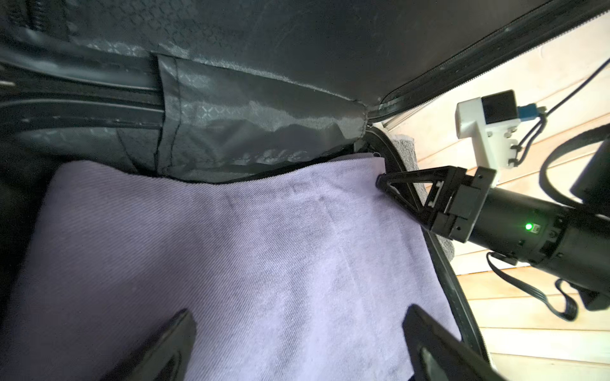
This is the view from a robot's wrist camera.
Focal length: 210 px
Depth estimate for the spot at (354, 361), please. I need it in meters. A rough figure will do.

approx. 0.19 m

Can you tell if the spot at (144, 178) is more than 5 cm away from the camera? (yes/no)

yes

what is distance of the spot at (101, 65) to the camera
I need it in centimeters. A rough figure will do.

approx. 9 cm

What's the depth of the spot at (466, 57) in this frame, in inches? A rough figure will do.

approx. 9 in

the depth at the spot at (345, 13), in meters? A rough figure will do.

approx. 0.12 m

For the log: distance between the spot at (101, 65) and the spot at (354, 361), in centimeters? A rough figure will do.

approx. 25 cm

